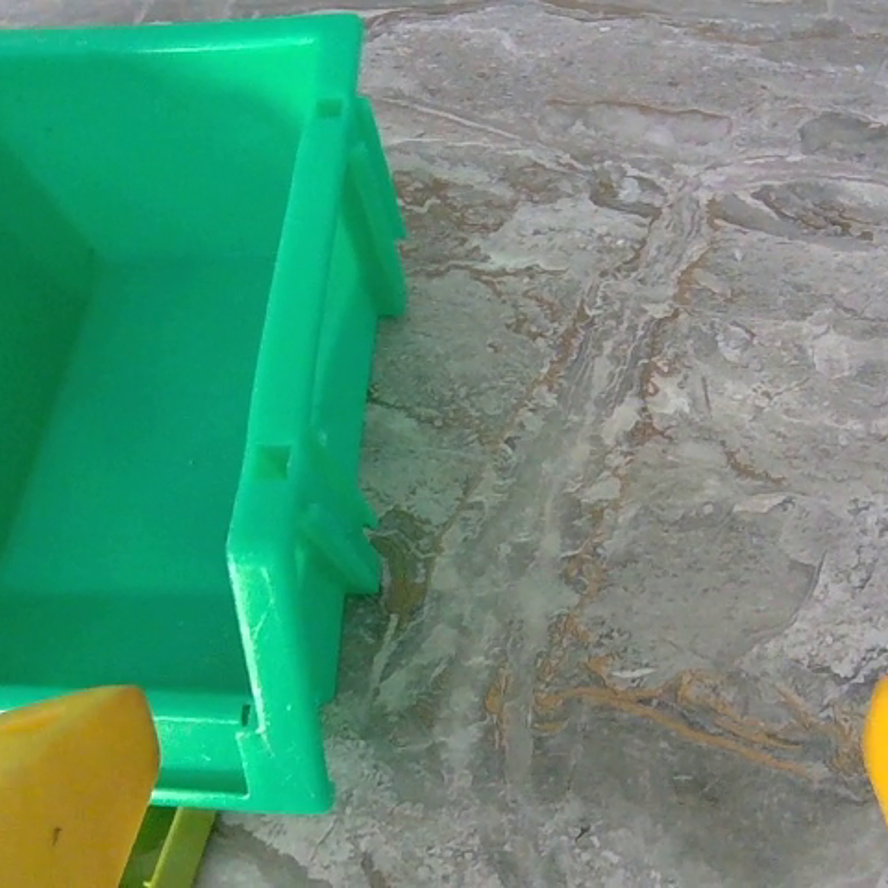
the green container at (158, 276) lateral position vs fingertips ... Left by 0.117 m
